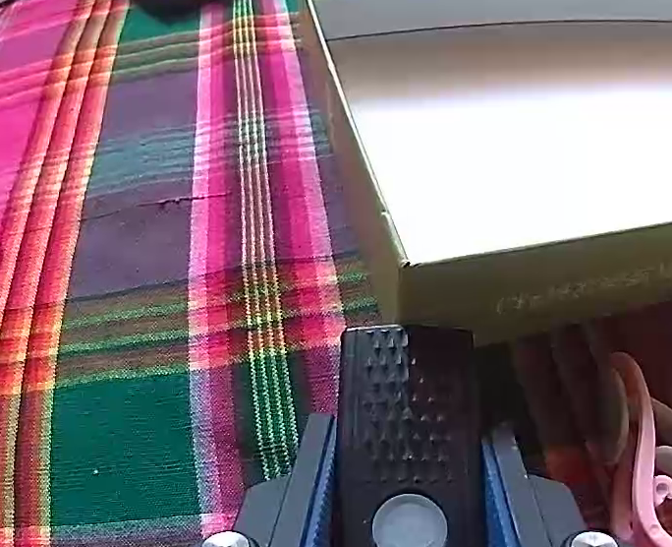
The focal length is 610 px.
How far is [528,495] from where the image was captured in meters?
0.09

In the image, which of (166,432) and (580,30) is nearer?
(166,432)

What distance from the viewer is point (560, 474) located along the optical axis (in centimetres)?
12.1

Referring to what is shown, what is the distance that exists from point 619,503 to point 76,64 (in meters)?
0.25

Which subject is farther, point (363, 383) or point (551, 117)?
point (551, 117)

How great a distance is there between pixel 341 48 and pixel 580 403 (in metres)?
0.16

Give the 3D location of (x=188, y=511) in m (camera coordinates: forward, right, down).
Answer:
(0.122, -0.033, 0.051)

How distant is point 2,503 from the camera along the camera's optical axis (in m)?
0.12

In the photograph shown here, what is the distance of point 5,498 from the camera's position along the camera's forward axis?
0.12 meters

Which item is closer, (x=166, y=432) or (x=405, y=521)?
(x=405, y=521)

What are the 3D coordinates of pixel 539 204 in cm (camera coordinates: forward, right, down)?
(16.8, 5.9, -2.0)

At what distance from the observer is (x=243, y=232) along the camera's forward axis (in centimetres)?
16.9

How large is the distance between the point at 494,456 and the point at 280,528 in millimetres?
40

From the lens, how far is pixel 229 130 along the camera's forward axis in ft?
0.65

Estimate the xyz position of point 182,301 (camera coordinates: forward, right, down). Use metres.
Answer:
(0.156, -0.040, 0.007)

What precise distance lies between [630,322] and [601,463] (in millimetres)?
41

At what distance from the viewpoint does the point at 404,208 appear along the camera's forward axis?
16.8 cm

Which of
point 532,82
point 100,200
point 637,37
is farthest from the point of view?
point 637,37

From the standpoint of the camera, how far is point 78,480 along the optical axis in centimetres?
12.6

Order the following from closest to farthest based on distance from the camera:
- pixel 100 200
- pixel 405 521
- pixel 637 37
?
pixel 405 521 < pixel 100 200 < pixel 637 37

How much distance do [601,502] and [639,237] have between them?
5.8 cm

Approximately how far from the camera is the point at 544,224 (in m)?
0.16

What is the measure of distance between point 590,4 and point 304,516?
23.8cm
